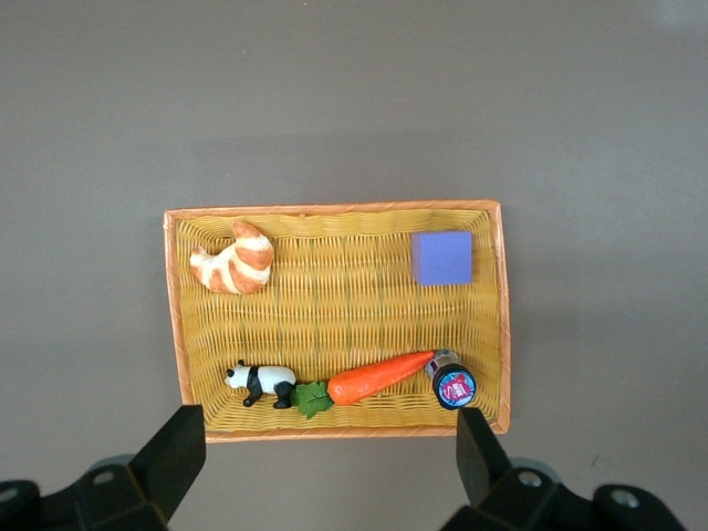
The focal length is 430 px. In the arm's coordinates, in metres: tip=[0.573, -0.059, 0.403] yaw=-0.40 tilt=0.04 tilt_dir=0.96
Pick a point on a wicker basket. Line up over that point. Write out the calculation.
Wicker basket: pixel (343, 304)
Going straight down, the gripper lands at: (348, 301)
Offset right in the picture ≈ -0.006 m
Offset up in the picture ≈ -0.005 m
Picture right, in the arm's axes = (cos(yaw), sin(yaw)) = (cos(-0.40), sin(-0.40)) = (0.921, -0.389)
Picture up, in the arm's axes = (-sin(yaw), cos(yaw)) = (0.389, 0.921)
Move = offset right · picture right + offset up · picture up = -0.006 · (0.921, -0.389) + (-0.005) · (0.389, 0.921) = (-0.007, -0.002) m
Target = tip + move = (0.573, -0.059) + (-0.007, -0.002) = (0.566, -0.061) m
Length of the move = √((-0.007)² + (-0.002)²) = 0.007 m
Lined up already (within 0.02 m)? 0.007 < 0.02, so yes
